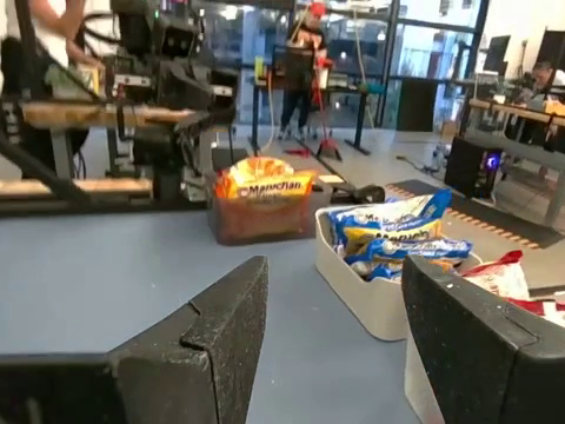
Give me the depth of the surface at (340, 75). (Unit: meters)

Approx. 4.50 meters.

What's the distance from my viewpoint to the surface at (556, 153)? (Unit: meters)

Approx. 2.81 meters.

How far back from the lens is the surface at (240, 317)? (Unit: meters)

Approx. 0.08 meters.

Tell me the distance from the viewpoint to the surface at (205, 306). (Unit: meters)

Approx. 0.07 meters.

